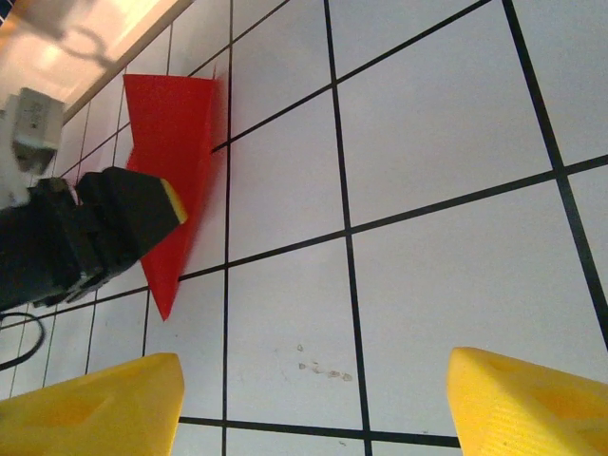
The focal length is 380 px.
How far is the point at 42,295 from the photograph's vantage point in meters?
0.204

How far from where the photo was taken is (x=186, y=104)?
0.313 metres

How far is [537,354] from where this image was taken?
0.459 ft

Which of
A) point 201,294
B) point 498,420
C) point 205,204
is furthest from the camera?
point 205,204

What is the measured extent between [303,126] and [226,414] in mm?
189

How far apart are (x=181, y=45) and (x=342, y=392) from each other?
37.0 cm

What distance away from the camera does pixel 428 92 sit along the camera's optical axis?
0.195m

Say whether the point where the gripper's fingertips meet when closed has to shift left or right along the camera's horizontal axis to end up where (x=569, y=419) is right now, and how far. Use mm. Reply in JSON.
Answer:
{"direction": "right", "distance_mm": 40}

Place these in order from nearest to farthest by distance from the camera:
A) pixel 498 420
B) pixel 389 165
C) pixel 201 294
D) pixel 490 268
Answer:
pixel 498 420
pixel 490 268
pixel 389 165
pixel 201 294

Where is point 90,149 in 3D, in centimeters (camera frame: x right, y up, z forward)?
(-27.7, 10.7, 48.4)

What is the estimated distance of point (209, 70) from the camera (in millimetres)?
340

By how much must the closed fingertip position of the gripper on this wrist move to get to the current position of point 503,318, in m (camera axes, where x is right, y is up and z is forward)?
(0.078, 0.000, 0.057)

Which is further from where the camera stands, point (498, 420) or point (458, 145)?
point (458, 145)

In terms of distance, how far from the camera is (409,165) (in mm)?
192

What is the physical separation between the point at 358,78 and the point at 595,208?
0.144m

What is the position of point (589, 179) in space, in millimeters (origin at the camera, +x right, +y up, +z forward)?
(110, 20, 143)

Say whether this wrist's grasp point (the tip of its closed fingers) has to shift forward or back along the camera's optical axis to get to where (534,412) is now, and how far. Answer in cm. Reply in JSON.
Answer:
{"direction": "back", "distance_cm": 3.3}

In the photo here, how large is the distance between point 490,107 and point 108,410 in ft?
0.607

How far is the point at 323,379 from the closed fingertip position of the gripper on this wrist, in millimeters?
110

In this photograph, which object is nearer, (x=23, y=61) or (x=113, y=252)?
(x=113, y=252)

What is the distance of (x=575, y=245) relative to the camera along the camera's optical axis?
0.141 metres

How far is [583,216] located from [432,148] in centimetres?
7.1

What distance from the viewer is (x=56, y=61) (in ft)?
1.687

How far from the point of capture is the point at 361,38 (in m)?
0.233

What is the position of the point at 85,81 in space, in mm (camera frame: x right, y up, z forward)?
(-324, 223, 551)

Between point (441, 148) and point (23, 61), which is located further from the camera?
point (23, 61)

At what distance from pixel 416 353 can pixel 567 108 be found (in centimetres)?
12.1
